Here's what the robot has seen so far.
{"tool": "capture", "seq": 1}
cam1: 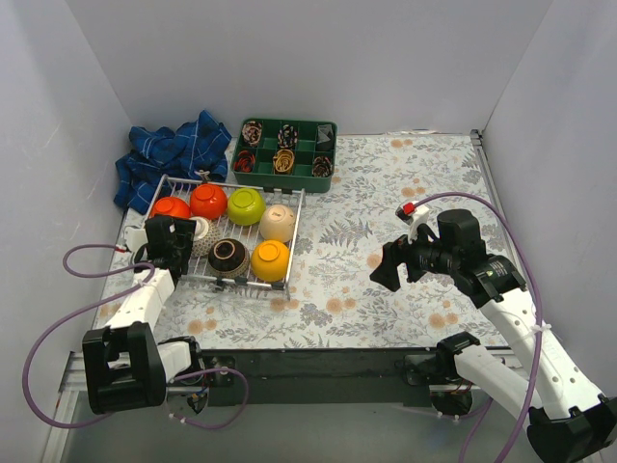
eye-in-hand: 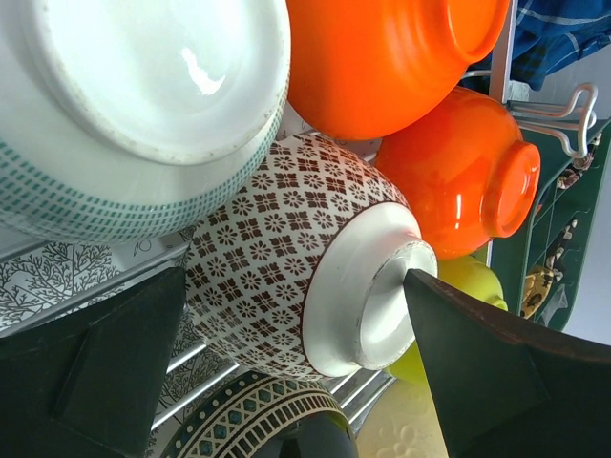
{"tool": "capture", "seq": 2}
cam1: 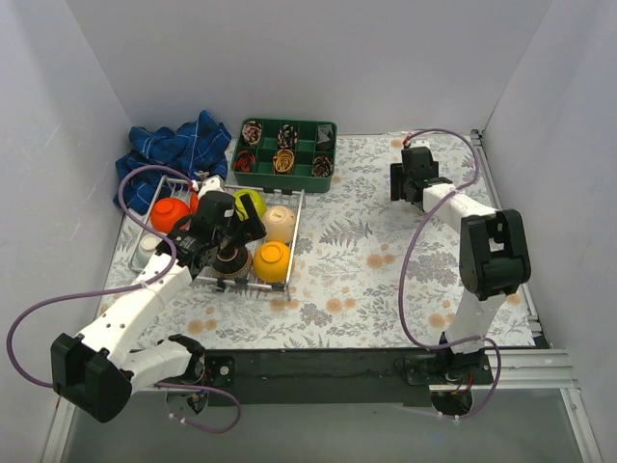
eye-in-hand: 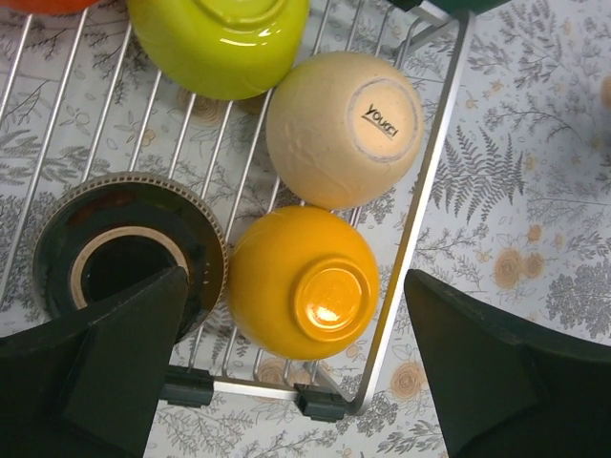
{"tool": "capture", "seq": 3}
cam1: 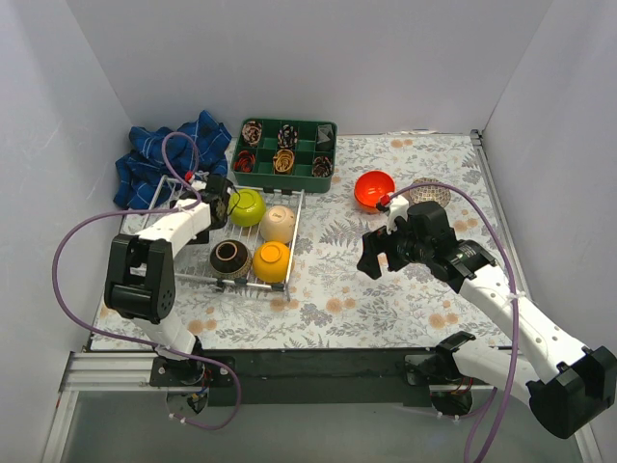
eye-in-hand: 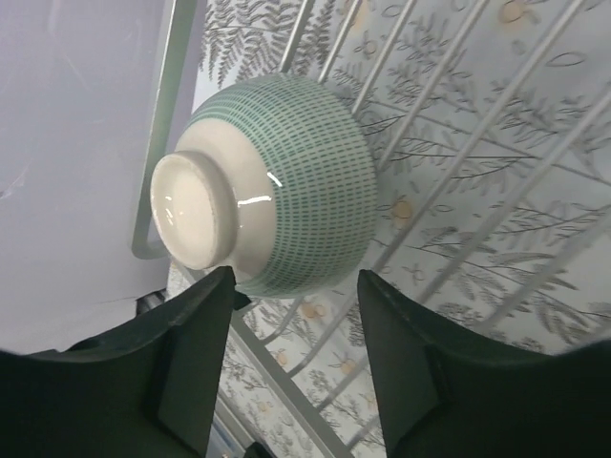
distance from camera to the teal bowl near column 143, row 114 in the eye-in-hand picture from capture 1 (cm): 7
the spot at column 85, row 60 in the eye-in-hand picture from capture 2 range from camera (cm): 25
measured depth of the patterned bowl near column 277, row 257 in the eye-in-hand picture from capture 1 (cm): 13
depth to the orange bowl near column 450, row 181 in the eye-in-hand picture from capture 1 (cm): 19
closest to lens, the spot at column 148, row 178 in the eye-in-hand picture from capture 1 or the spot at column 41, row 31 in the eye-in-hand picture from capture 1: spot at column 41, row 31 in the eye-in-hand picture from capture 1
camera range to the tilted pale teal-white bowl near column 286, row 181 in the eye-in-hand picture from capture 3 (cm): 14
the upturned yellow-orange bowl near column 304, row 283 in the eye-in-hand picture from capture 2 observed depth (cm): 22
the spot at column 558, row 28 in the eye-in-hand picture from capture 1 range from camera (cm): 23
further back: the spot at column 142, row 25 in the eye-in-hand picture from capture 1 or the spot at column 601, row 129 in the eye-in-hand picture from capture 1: spot at column 601, row 129 in the eye-in-hand picture from capture 1
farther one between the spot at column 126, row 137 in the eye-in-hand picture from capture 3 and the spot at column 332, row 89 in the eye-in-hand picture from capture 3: spot at column 126, row 137 in the eye-in-hand picture from capture 3
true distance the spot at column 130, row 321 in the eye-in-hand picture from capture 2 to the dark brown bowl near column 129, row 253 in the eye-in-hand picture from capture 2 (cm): 8
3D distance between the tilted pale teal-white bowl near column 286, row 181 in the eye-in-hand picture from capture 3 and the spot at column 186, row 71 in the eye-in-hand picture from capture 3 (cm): 22
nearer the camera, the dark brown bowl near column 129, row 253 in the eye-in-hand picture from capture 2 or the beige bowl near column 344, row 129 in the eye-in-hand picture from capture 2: dark brown bowl
